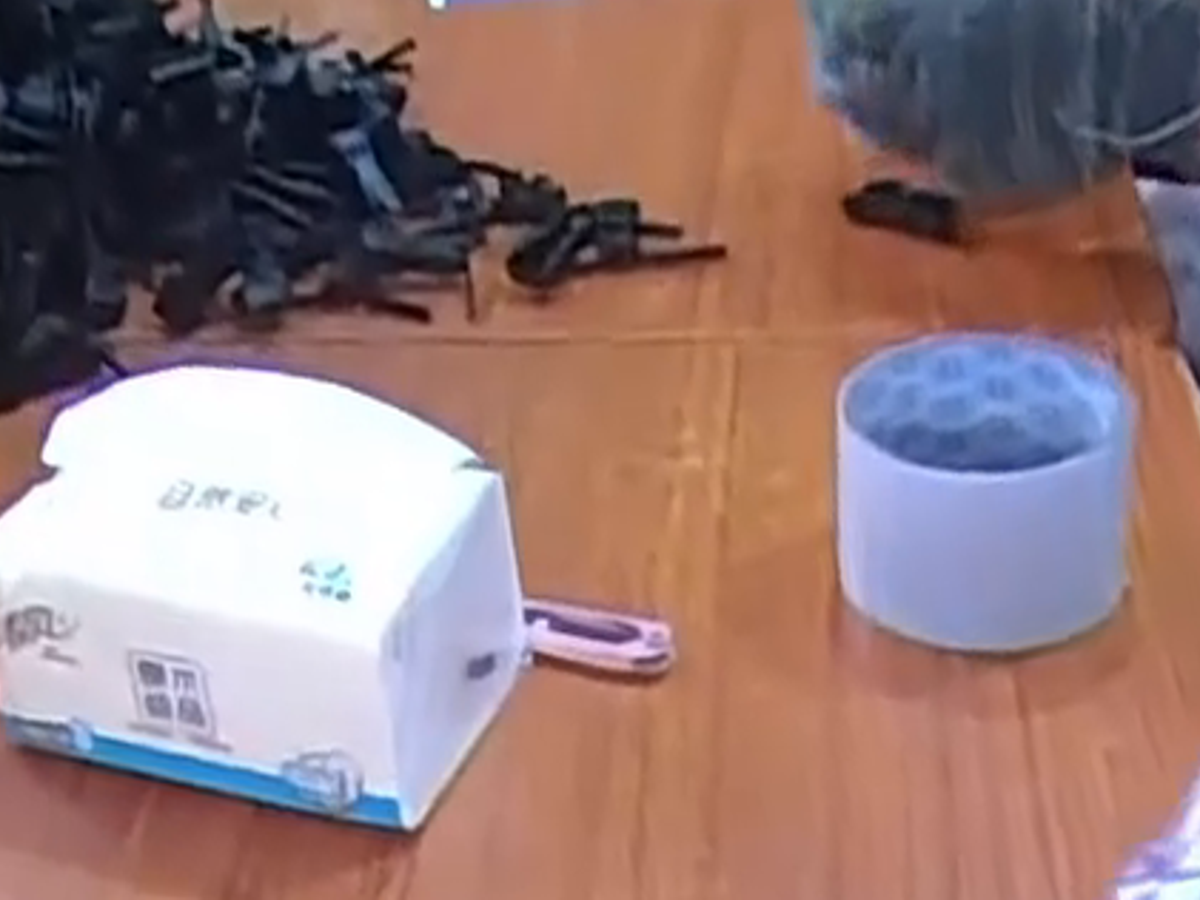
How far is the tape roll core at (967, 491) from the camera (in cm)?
59.4
